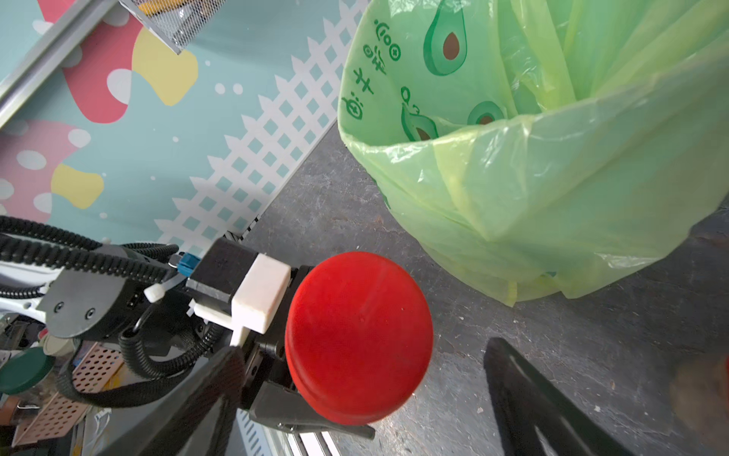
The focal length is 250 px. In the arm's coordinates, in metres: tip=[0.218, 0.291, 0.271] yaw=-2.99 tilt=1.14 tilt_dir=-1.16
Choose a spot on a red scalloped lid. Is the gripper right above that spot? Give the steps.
Red scalloped lid: pixel (358, 335)
Where the gripper would land: (473, 397)
Error right in the image ≈ -0.002 m
Error up in the image ≈ 0.010 m
Image right, in the arm's axes = (cos(yaw), sin(yaw)) = (cos(-2.99), sin(-2.99)) = (-0.989, -0.151)
Image up, in the arm's axes = (-sin(yaw), cos(yaw)) = (0.151, -0.989)
Move = error right × image right + error up × image up = -0.002 × (-0.989, -0.151) + 0.010 × (0.151, -0.989) = (0.003, -0.010) m
New position = tip + move = (0.218, 0.291) + (0.003, -0.010) = (0.221, 0.281) m
Distance to move = √(0.003² + (-0.010)²) = 0.010 m
Lined up (within 0.02 m)? 0.010 < 0.02, so yes
